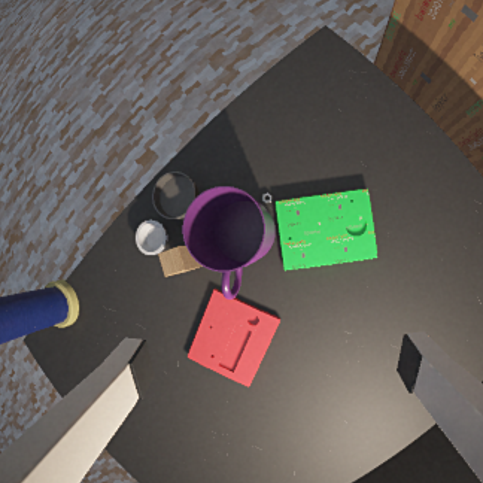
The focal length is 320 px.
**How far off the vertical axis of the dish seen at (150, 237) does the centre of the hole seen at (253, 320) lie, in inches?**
8.0 inches

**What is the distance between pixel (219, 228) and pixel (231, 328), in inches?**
6.0 inches

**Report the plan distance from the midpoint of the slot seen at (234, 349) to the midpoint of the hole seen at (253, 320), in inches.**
2.2 inches

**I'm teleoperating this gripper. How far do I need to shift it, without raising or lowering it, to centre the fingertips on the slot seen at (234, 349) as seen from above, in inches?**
6.1 inches

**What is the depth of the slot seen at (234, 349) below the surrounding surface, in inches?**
0.2 inches

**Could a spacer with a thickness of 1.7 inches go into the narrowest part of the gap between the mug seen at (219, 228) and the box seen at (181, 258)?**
no

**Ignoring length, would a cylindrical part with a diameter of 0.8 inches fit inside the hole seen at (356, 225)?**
yes

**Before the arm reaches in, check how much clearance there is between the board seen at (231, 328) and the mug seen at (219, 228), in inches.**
1.3 inches

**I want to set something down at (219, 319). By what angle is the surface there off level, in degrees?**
1 degree

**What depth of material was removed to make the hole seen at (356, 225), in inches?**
0.2 inches

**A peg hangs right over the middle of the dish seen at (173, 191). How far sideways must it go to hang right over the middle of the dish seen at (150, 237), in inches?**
3.0 inches

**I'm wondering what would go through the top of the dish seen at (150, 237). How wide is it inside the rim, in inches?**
1.8 inches

